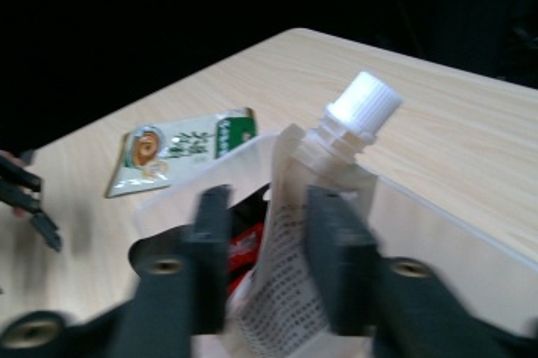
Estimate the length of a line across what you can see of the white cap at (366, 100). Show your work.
Real span ~ 1.6 cm
Opposite edges: (345, 126), (383, 82)
Span in pixels = sqrt((383 - 345)**2 + (126 - 82)**2) = 58 px
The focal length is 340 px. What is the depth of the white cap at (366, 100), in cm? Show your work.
Depth = focal length * real span / span in pixels = 340 * 1.6 / 58 = 9.4 cm
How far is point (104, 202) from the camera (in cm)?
38.4
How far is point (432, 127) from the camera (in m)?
0.340
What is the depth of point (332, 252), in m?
0.076
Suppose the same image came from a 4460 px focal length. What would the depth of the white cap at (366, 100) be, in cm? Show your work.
Depth = focal length * real span / span in pixels = 4460 * 1.6 / 58 = 123.0 cm
